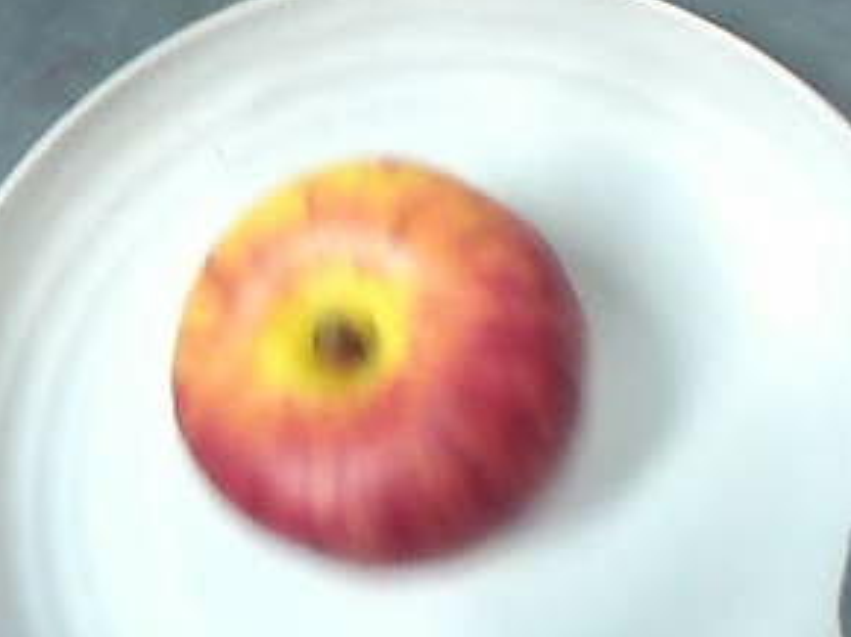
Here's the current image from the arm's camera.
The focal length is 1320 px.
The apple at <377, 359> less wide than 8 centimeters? yes
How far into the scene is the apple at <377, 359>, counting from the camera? Approximately 20.0 centimeters.
